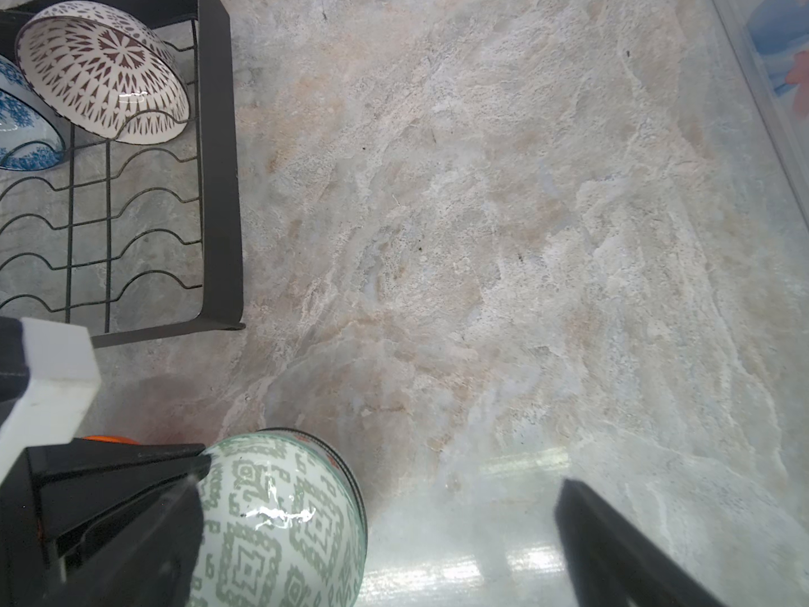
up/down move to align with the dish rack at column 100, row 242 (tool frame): 0.038 m down.
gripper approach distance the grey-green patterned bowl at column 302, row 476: 0.055 m.
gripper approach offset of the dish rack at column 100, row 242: 0.275 m.
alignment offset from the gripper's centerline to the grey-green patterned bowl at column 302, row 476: 0.034 m left and 0.061 m down.
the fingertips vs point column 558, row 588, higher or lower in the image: Higher.
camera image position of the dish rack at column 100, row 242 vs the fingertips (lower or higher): Higher.
